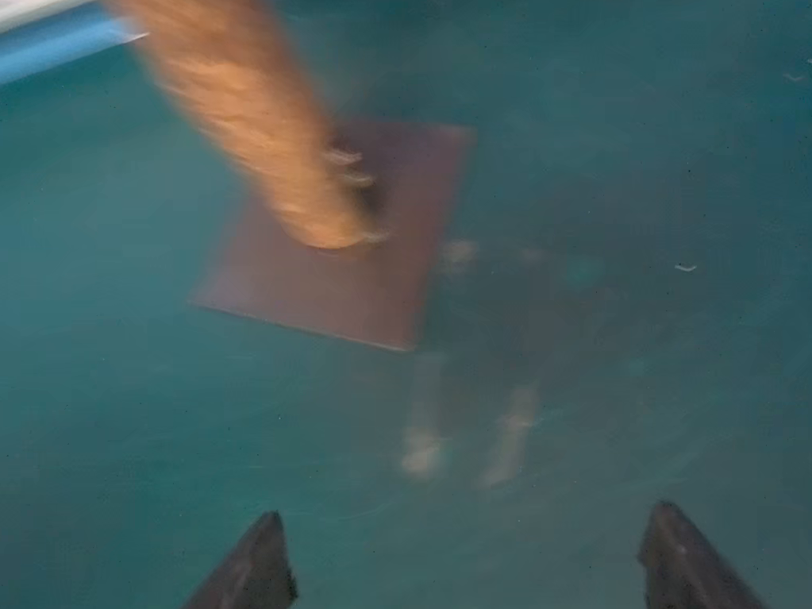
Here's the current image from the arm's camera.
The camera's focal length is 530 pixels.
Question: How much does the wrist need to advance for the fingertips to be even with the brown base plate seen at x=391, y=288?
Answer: Around 0.228 m

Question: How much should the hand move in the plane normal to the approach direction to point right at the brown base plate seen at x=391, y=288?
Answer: Left by 0.043 m and down by 0.078 m

